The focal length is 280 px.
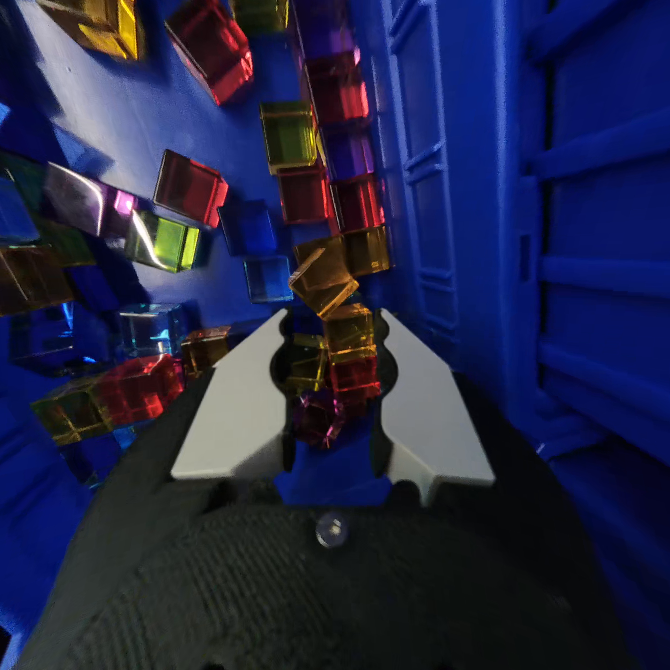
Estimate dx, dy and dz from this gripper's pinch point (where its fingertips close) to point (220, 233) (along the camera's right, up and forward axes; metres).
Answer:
(-0.066, 0.044, 0.010)

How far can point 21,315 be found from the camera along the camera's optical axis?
12.0 cm

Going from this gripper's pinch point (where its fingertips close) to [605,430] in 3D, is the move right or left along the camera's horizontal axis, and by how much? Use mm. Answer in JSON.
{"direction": "right", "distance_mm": 118}

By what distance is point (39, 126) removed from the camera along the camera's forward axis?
13.4 cm

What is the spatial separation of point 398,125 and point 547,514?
0.141 m

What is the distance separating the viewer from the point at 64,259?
13.6 centimetres

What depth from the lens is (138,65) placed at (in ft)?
0.447

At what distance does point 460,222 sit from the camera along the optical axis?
0.342ft

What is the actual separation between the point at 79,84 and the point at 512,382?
236 mm

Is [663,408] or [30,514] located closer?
[663,408]

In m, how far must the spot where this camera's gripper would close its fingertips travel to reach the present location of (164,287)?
0.103

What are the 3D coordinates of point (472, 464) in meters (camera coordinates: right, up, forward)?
(0.032, -0.030, 0.064)

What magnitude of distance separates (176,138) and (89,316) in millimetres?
102

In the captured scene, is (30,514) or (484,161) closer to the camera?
(484,161)

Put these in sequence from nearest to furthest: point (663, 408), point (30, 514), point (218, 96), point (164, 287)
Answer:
point (663, 408)
point (30, 514)
point (218, 96)
point (164, 287)

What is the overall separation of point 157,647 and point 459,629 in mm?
42

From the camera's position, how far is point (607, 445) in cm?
12.6

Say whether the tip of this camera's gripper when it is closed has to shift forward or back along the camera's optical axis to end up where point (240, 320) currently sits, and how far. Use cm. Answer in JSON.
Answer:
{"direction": "forward", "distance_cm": 2.7}

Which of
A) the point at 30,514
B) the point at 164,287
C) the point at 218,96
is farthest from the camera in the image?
the point at 164,287

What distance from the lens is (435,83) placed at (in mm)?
96

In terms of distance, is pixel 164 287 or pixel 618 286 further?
pixel 164 287

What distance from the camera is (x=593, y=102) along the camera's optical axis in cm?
7.4

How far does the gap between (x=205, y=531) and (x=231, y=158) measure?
0.171m

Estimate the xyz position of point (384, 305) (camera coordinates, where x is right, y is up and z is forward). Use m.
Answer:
(0.032, 0.019, 0.181)

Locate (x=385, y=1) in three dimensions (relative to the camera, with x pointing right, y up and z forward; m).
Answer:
(0.019, 0.126, 0.106)

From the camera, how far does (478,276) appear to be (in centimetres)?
10.3

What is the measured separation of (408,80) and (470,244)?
0.069m
